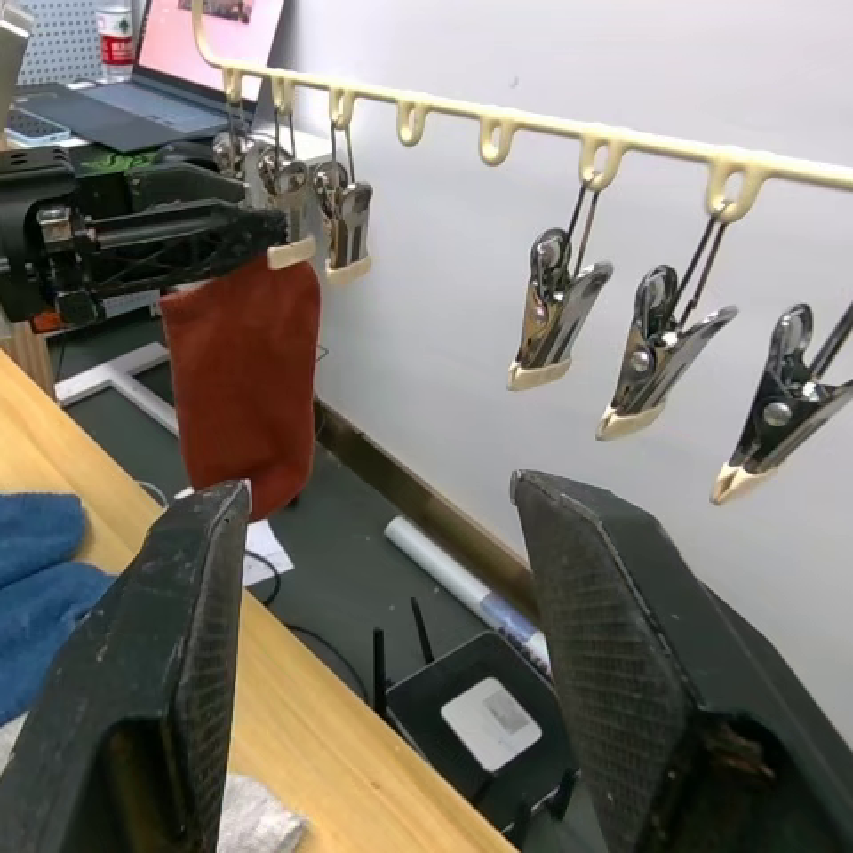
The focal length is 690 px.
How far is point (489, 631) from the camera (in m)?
1.078
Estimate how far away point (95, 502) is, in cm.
42.5
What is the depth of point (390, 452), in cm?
132.9
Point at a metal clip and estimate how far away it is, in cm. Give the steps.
Pixel: (795, 404)
Edges: (771, 342), (832, 414)
Size in the image = sqrt((832 - 771)^2 + (414 - 342)^2) = 94 px
Physical size: about 2.3 cm
Depth = focal length * physical size / size in the image = 690 * 2.3 / 94 = 16.9 cm
